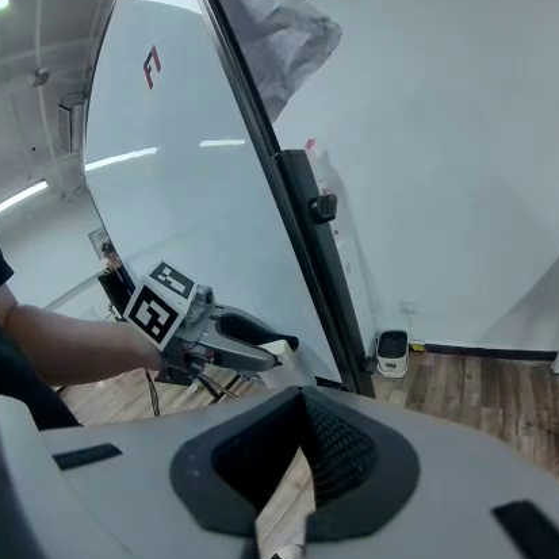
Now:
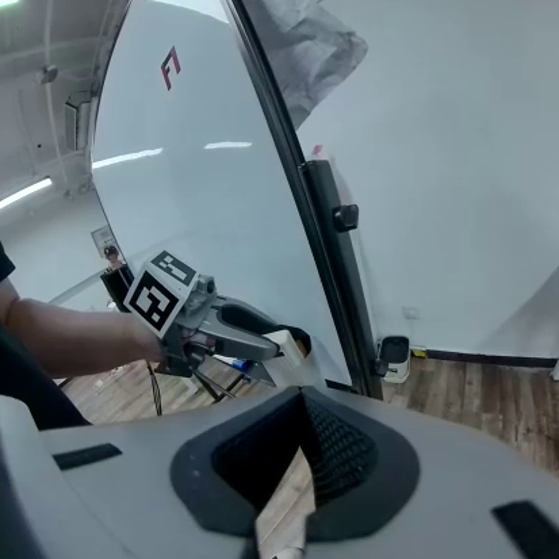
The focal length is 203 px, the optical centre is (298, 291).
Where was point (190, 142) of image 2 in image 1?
[171, 140]
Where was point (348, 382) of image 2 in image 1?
[338, 379]
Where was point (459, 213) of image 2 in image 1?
[455, 205]
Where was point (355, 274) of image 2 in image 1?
[337, 267]
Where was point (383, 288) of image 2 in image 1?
[380, 283]
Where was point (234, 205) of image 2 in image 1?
[216, 201]
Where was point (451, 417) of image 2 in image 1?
[450, 413]
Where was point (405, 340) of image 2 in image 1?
[403, 334]
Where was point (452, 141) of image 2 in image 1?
[447, 132]
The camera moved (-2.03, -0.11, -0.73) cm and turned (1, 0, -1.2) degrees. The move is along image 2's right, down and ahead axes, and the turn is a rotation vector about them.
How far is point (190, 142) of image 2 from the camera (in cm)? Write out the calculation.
Same point in image 1: (171, 140)
Lens distortion: too large to triangulate
Estimated depth ~ 23.8 cm
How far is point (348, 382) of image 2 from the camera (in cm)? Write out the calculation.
Same point in image 1: (338, 379)
Lens distortion: too large to triangulate
Estimated depth ~ 31.0 cm
